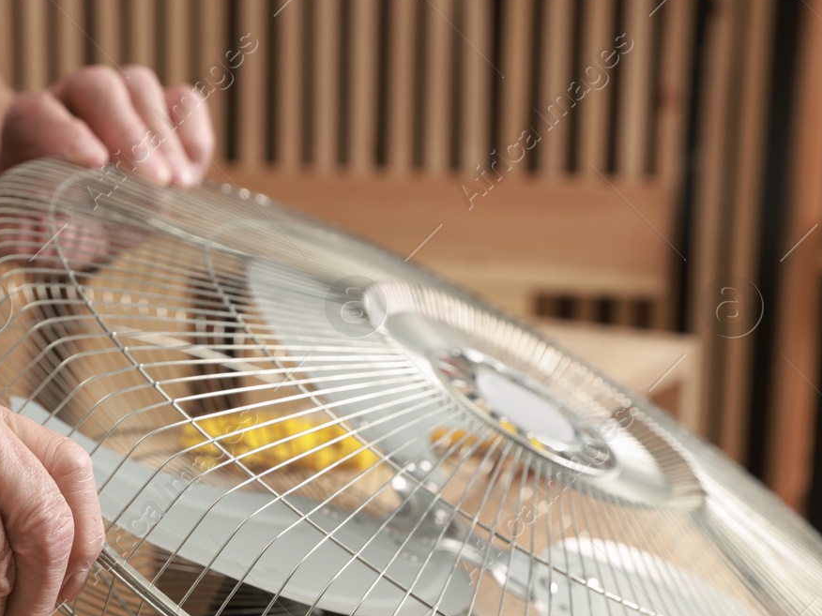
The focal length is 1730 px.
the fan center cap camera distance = 0.641 m
